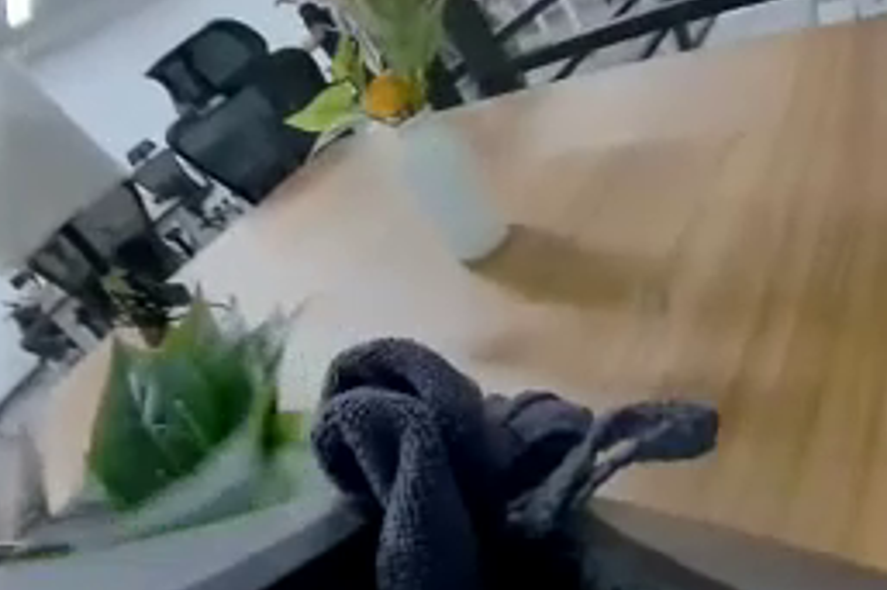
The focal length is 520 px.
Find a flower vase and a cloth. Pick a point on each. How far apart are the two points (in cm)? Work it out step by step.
Flower vase: at (426, 150), depth ~ 38.3 cm
Cloth: at (505, 553), depth ~ 7.5 cm
Offset in the image plane ~ 11.8 cm
Depth offset = 38.3 - 7.5 = 30.8 cm
Total distance = sqrt(offset in the image plane**2 + depth offset**2) = sqrt(11.8**2 + 30.8**2) = 33.0 cm
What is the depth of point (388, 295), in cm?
45.0
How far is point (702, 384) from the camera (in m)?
0.23
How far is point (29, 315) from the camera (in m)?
3.35
